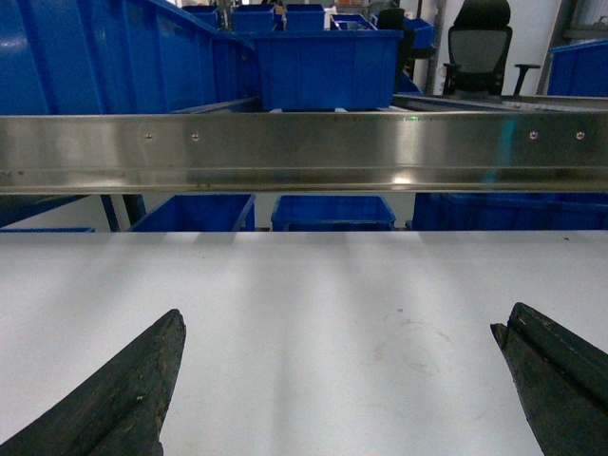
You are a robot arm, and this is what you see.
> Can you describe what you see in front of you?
I see a plain white surface with two dark gripper fingers reaching in from the lower left and lower right. Beyond it, a wide metal rail runs across the view, with blue bins above and below it. A dark office chair is in the background at the upper right.
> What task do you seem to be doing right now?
Unclear; nothing is in the gripper.
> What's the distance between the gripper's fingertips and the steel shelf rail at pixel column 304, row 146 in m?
It measures 0.398 meters.
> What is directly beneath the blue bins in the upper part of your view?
A wide metal rail.
